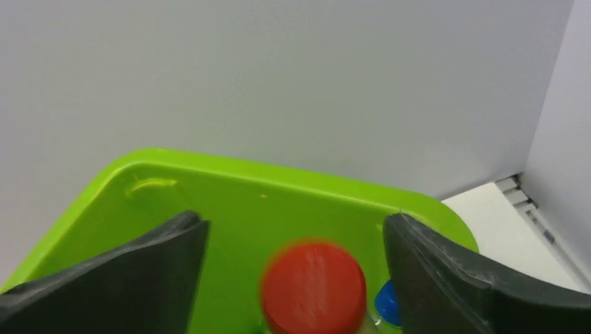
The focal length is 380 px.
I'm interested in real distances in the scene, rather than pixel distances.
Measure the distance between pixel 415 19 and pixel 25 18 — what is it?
14.22 inches

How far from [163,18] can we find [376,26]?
20.8 centimetres

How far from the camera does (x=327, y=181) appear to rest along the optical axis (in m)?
0.260

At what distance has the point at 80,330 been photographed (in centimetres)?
6.3

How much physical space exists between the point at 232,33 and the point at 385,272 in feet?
0.843

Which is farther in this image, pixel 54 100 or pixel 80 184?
pixel 80 184

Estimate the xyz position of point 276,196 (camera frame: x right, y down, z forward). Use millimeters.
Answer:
(-13, 21, 278)

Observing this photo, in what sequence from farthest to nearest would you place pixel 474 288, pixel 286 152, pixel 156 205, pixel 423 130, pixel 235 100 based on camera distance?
pixel 423 130, pixel 286 152, pixel 235 100, pixel 156 205, pixel 474 288

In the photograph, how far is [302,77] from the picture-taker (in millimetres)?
416

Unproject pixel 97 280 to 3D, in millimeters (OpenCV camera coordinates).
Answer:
(-41, 24, 79)

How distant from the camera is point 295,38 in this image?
1.262 feet

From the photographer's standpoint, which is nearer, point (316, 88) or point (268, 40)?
point (268, 40)

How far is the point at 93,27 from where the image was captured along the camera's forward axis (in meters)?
0.336

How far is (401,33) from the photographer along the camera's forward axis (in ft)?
1.336

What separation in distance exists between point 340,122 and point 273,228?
0.668ft

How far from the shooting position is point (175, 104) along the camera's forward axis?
40.3cm

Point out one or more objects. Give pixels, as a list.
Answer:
- red-capped bottle (314, 295)

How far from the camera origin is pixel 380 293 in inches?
11.19
